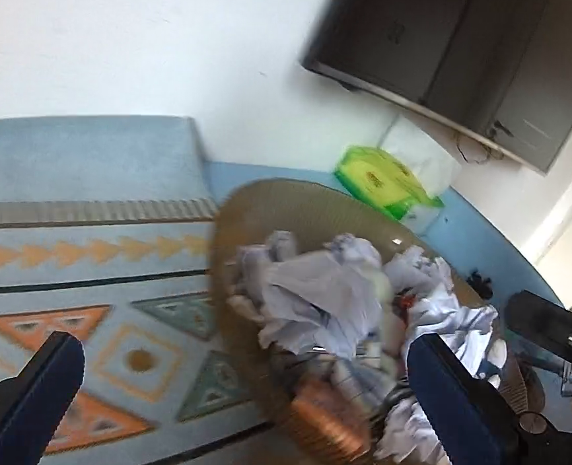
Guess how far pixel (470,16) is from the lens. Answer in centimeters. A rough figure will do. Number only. 38
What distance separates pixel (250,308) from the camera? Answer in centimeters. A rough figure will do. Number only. 20
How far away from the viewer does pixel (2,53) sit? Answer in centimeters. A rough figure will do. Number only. 25
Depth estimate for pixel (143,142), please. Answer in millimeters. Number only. 359
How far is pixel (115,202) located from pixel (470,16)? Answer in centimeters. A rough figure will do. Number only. 42
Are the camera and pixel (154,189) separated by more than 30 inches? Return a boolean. false
